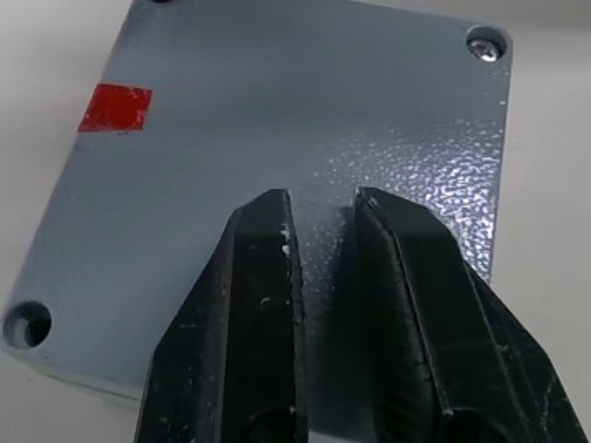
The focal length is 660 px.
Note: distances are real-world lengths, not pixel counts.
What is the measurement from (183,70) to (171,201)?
2.5cm

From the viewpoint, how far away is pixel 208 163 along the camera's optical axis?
0.10 metres

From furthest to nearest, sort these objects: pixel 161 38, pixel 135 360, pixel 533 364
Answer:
pixel 161 38, pixel 135 360, pixel 533 364

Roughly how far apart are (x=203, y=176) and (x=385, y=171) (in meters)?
0.03

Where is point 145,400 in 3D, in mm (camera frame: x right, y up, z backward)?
(-14, -17, -64)

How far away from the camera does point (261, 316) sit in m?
0.07

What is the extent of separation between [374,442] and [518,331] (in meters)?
0.03

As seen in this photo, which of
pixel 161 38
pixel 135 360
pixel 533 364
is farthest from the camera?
pixel 161 38

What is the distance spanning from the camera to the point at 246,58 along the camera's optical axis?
112 mm

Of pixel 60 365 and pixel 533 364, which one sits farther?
pixel 60 365

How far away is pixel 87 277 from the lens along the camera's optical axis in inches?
3.85

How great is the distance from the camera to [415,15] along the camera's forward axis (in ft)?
0.39

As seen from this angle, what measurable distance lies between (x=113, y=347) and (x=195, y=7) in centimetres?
6.2

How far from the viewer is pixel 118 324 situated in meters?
0.10

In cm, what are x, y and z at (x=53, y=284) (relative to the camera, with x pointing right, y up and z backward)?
(-3.6, -0.9, -9.7)

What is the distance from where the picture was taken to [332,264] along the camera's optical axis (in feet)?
0.32

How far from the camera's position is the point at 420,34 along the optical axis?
116 mm

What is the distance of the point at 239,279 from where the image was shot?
7.2 centimetres

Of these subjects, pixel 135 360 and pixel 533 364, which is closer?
pixel 533 364

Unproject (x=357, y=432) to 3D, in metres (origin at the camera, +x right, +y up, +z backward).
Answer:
(0.008, -0.027, -0.087)

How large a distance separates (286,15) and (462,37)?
0.03 m

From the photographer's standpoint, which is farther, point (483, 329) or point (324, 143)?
point (324, 143)

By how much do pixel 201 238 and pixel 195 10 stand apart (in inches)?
1.73
